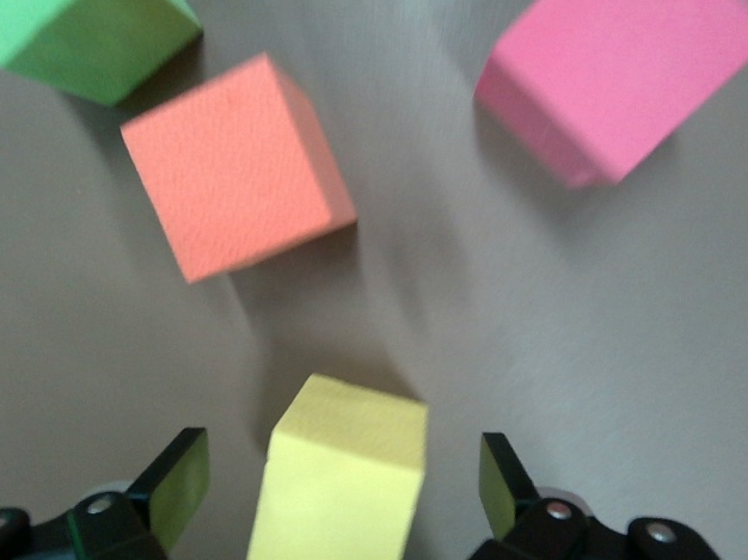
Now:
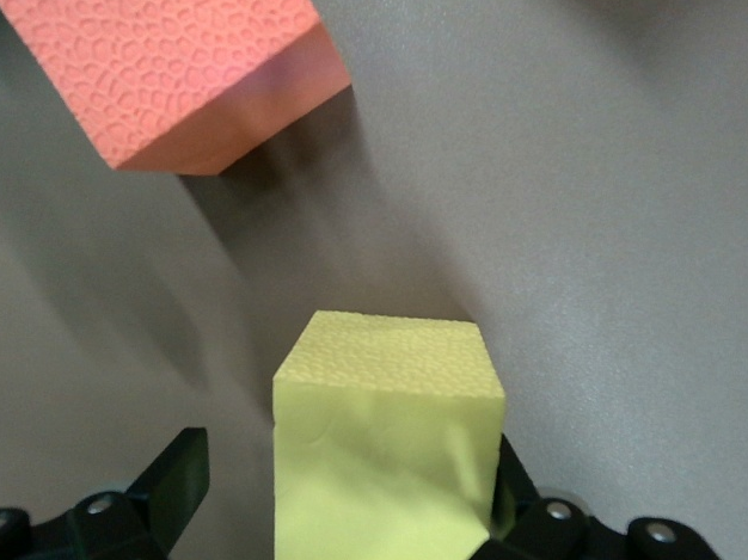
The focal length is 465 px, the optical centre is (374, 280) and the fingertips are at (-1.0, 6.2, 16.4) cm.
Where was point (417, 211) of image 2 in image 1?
[391, 315]
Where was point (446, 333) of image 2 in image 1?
[399, 413]
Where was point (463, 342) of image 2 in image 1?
[408, 423]
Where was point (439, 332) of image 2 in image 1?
[394, 411]
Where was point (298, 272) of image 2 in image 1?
[300, 342]
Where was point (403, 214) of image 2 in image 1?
[381, 315]
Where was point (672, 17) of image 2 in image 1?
[589, 212]
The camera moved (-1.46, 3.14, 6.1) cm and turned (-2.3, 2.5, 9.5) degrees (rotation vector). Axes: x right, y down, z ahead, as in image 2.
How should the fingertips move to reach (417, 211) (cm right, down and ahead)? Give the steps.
In image 1: (391, 315)
Lens distortion: small
Without the rotation = (391, 315) rotated by (2.3, -2.5, -9.5) degrees = (375, 295)
Parallax in y = 295 - 211 = 84 px
Pixels from centre = 295 - 280 = 15 px
Depth = (focal length × move down - pixels from centre × move ahead) / parallax = (465 × 3.14 - 15 × 6.1) / 84 = (1460.1 - 91.5) / 84 = 1368.6 / 84 = 16.3 cm
Right of the camera = (x - centre x) × depth / focal length = (417 - 374) × 16.3 / 465 = 1.5 cm
Down from the camera = (y - centre y) × depth / focal length = (211 - 280) × 16.3 / 465 = -2.4 cm
From the fingertips = (right, down, depth) - fingertips = (1.5, -2.4, 16.3) - (-1.0, 6.2, 16.4) = (2.5, -8.6, -0.1) cm
Between the fingers? no
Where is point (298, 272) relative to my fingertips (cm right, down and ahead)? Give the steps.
In image 1: (300, 342)
Lens distortion: small
Without the rotation = (300, 342) rotated by (2.3, -2.5, -9.5) degrees = (289, 337)
Parallax in y = 337 - 272 = 65 px
Pixels from centre = 337 - 280 = 57 px
Depth = (focal length × move down - pixels from centre × move ahead) / parallax = (465 × 3.14 - 57 × 6.1) / 65 = (1460.1 - 347.7) / 65 = 1112.4 / 65 = 17.1 cm
Right of the camera = (x - centre x) × depth / focal length = (298 - 374) × 17.1 / 465 = -2.8 cm
Down from the camera = (y - centre y) × depth / focal length = (272 - 280) × 17.1 / 465 = -0.3 cm
From the fingertips = (right, down, depth) - fingertips = (-2.8, -0.3, 17.1) - (-1.0, 6.2, 16.4) = (-1.8, -6.5, 0.7) cm
Between the fingers? no
